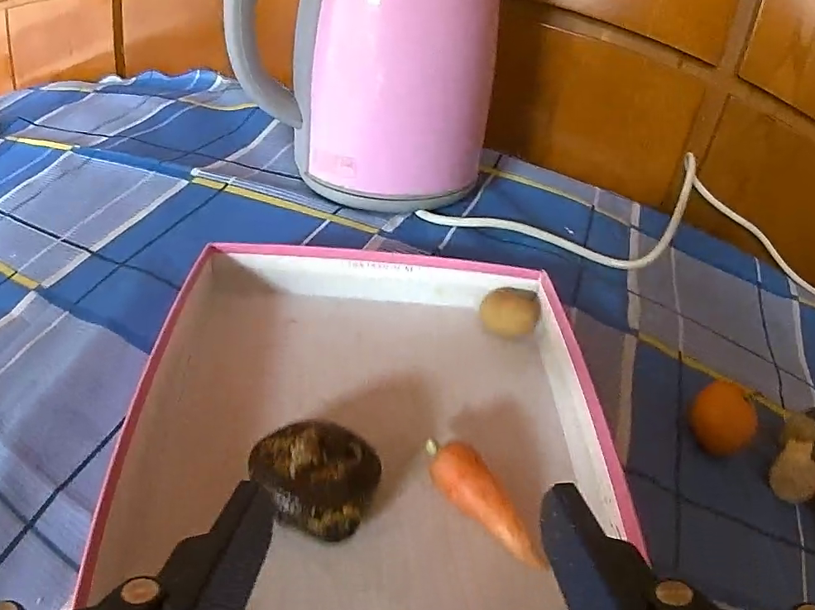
Which would a lidar pulse from the camera bounce back from later: the carrot or the pink kettle?
a: the carrot
b: the pink kettle
b
After a quarter turn clockwise of the image, which of the carrot or the pink kettle lies closer to the left edge?
a: the pink kettle
b: the carrot
b
Counting the dark brown fruit at pixel 318,474 and the carrot, how many lie further left in the image than the carrot: one or none?
a: one
b: none
a
In a mirror-image copy of this photo, is the carrot to the left or right of the dark brown fruit at pixel 318,474?
a: right
b: left
b
Suppose someone stood far beyond both objects, looking straight back toward the camera. Which would be nearer to them, the carrot or the pink kettle?
a: the carrot
b: the pink kettle
b
Which of the carrot or the pink kettle has the larger y coordinate if y increases upward in the image?
a: the carrot
b: the pink kettle
b
